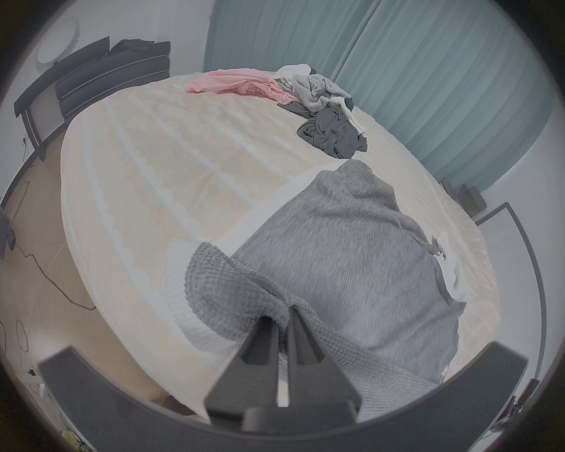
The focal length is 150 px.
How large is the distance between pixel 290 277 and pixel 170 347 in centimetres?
14.2

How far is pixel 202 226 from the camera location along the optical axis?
15.8 centimetres

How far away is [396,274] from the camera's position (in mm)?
200

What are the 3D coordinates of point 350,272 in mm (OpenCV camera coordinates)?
(88, 60, 179)

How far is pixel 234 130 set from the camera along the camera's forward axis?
0.258 metres

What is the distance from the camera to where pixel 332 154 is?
1.052 ft

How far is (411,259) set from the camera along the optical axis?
0.226 m

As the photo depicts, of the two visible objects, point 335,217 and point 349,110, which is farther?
point 349,110

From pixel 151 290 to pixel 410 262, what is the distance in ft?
1.245

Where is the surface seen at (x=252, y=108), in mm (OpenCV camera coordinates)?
(-76, -305, 332)

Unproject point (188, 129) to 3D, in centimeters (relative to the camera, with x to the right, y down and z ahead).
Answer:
(-17.0, -17.8, 22.5)

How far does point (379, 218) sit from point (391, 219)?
1.33 inches

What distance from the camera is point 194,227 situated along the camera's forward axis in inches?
6.09

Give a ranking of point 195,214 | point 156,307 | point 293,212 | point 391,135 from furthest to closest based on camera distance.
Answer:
1. point 391,135
2. point 293,212
3. point 195,214
4. point 156,307

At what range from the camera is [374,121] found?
81.0cm

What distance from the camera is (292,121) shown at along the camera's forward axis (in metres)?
0.355

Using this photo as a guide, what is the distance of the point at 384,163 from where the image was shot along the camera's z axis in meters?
0.440

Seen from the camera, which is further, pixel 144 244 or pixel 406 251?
pixel 406 251

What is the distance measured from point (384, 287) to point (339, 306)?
0.088 metres

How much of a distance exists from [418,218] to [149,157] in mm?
611

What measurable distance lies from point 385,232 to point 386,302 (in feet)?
0.395

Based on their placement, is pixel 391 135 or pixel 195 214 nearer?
pixel 195 214

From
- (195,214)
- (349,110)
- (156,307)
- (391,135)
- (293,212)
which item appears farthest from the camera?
(391,135)
